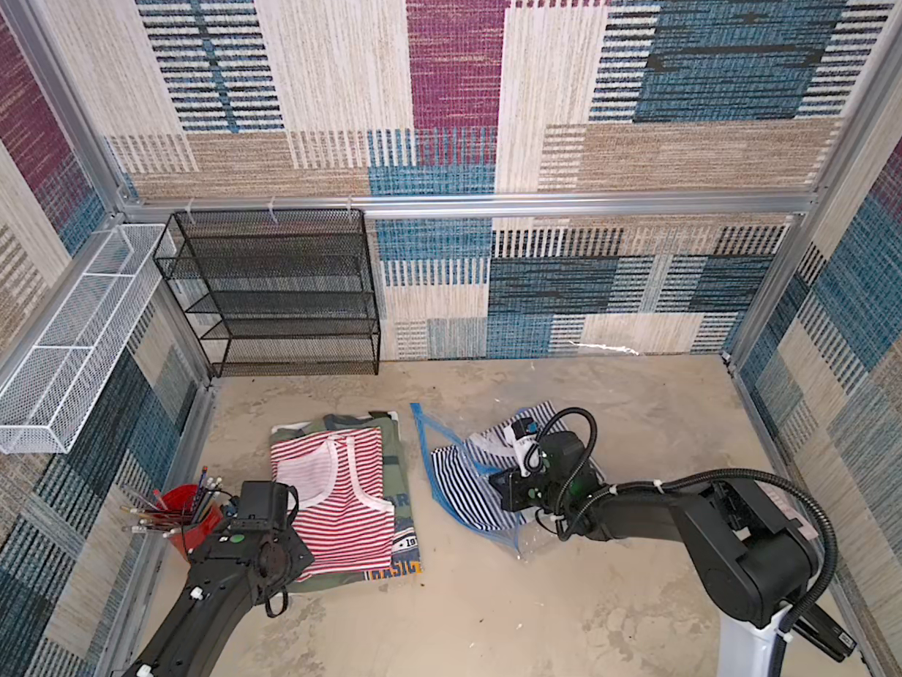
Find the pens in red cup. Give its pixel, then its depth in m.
(159, 520), 0.871 m
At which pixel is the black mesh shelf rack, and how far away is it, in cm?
(261, 287), 111.1 cm
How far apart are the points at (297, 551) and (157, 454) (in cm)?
47.6
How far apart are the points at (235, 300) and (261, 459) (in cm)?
33.2
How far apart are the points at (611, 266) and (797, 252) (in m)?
0.333
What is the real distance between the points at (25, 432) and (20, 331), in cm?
14.9
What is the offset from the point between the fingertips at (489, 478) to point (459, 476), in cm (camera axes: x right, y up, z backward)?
-5.3, -0.2, -4.4
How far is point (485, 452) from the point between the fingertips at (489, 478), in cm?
8.0
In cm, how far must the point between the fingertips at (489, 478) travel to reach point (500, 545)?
12.4
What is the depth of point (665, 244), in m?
1.058
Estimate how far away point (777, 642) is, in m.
0.577
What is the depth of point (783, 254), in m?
1.042
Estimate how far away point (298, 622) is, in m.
0.878
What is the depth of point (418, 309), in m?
1.159
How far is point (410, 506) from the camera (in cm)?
99.3
